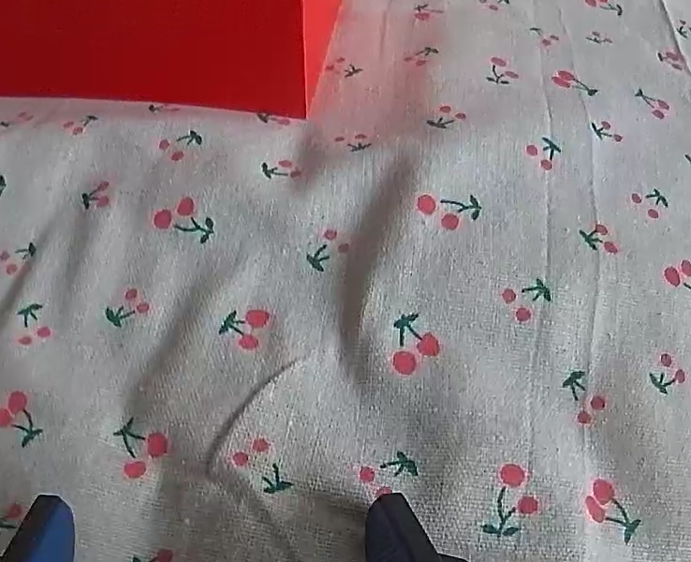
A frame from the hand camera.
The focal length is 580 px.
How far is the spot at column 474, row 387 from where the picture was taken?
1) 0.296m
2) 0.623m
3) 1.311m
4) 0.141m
4) 0.141m

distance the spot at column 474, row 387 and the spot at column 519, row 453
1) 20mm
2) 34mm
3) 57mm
1) 20mm

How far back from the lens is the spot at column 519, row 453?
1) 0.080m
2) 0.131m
2) 0.131m

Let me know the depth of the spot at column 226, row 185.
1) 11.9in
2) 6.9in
2) 6.9in

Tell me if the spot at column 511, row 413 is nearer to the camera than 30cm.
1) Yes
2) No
1) Yes

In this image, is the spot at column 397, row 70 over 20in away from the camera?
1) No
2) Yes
1) No

